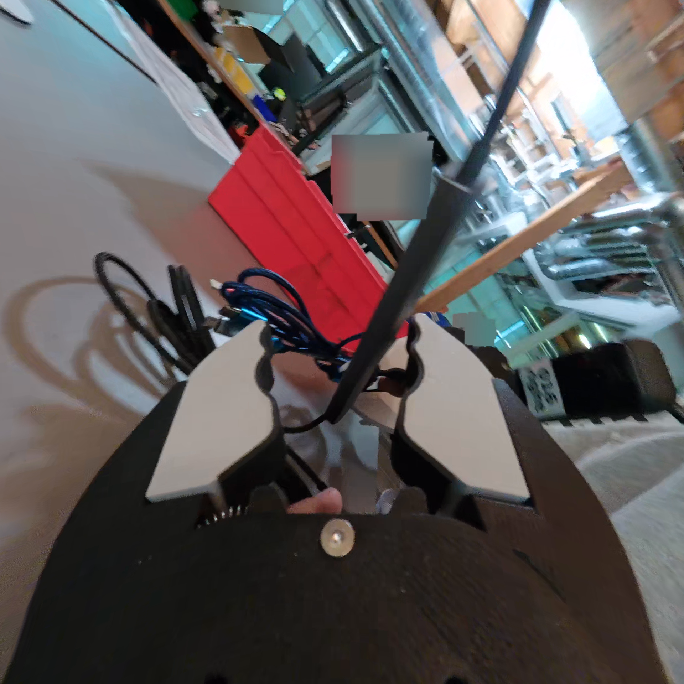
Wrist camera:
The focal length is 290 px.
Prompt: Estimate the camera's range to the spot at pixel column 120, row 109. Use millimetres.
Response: 283

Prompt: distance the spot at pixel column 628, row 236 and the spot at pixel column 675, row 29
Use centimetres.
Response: 141.4

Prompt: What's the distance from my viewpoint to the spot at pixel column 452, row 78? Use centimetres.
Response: 381.0

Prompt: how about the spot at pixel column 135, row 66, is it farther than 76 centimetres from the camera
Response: no

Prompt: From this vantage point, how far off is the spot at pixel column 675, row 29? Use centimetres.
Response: 203.0

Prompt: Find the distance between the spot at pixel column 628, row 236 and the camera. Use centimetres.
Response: 222.3

